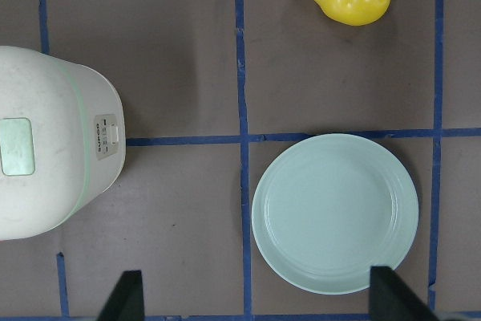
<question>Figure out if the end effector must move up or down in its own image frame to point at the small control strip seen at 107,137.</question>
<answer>up</answer>
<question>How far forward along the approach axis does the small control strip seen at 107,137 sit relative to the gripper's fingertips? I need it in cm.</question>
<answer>21.8</answer>
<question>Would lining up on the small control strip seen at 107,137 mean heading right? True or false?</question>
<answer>false</answer>
